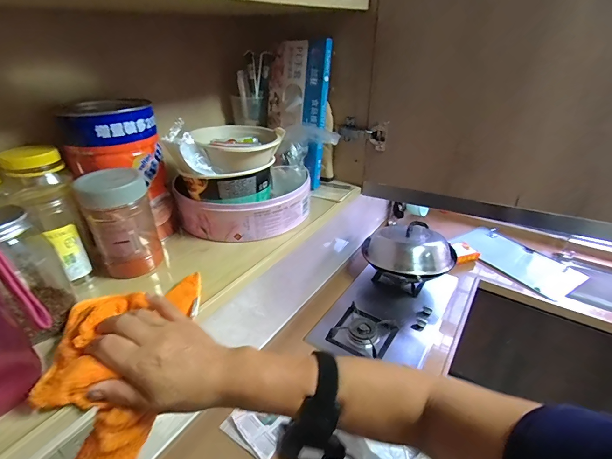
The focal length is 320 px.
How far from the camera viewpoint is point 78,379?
0.284m

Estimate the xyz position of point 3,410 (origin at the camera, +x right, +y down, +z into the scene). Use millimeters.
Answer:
(-269, 161, 288)

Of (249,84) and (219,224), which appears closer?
(219,224)

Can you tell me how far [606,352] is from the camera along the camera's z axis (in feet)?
5.965

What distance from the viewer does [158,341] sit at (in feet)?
1.047

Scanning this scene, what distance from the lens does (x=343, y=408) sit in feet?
1.044

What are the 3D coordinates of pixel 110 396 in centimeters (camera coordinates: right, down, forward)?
(-17.9, 15.2, 29.6)

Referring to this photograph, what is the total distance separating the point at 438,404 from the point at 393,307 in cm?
136.2

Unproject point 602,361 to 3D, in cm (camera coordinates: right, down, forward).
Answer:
(170.2, 75.5, 185.6)

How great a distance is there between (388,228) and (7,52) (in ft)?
4.701

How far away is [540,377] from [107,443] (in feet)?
8.682

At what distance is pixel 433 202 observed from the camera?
65.5 cm

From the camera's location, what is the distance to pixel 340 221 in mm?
1950

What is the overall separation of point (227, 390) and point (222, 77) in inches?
24.75

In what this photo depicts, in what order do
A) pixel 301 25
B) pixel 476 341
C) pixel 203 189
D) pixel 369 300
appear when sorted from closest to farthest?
pixel 203 189, pixel 301 25, pixel 369 300, pixel 476 341

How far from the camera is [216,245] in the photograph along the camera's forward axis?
1.720 feet

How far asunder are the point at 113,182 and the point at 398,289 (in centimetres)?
145.9

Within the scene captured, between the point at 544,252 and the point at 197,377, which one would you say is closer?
the point at 197,377

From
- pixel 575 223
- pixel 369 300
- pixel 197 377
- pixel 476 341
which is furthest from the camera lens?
pixel 476 341

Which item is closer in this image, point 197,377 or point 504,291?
point 197,377

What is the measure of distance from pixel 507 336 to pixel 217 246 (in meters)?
2.343

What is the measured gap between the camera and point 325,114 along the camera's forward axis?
0.649 meters

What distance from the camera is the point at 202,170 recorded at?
1.534 ft
